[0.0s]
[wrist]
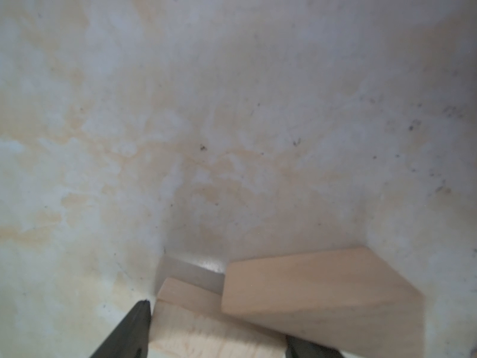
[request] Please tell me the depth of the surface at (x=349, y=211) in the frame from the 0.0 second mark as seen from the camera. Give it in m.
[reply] Approximately 0.084 m.
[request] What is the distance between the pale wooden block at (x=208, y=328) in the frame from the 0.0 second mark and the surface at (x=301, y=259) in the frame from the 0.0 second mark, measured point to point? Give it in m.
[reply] Approximately 0.045 m.
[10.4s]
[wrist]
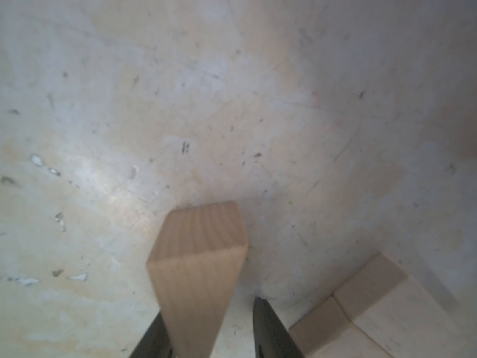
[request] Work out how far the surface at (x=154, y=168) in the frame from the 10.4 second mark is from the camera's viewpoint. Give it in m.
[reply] Approximately 0.067 m.
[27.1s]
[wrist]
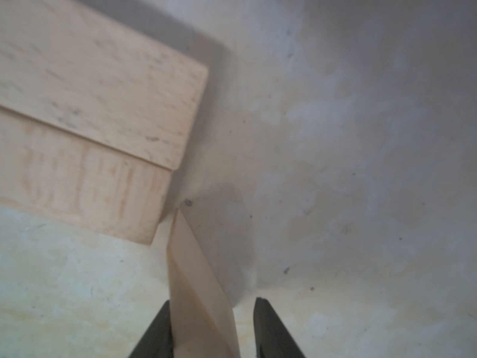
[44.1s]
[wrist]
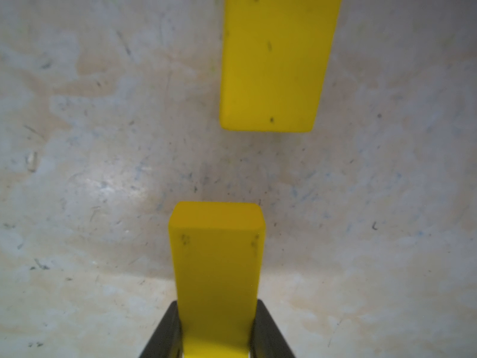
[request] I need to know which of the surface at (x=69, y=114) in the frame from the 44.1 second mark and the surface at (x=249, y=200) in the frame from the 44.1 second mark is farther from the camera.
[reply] The surface at (x=249, y=200) in the frame from the 44.1 second mark.
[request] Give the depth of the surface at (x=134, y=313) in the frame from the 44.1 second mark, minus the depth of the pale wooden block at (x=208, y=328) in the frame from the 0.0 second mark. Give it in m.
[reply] 0.029 m.
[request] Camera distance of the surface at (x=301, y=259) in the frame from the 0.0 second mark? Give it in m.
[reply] Approximately 0.085 m.
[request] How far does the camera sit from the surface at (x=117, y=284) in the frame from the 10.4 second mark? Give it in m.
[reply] Approximately 0.080 m.
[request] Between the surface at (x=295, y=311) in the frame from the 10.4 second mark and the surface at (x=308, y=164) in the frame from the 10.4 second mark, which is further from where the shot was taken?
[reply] The surface at (x=295, y=311) in the frame from the 10.4 second mark.
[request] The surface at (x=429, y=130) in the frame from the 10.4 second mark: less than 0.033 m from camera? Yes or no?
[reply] No.
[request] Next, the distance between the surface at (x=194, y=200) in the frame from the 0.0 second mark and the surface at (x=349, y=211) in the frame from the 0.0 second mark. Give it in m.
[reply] Approximately 0.063 m.
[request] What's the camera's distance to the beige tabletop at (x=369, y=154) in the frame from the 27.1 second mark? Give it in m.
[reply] Approximately 0.085 m.
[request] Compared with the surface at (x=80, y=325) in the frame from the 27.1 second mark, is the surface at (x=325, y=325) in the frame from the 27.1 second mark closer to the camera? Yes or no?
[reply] No.
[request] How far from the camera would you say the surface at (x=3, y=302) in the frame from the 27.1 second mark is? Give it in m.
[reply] Approximately 0.083 m.
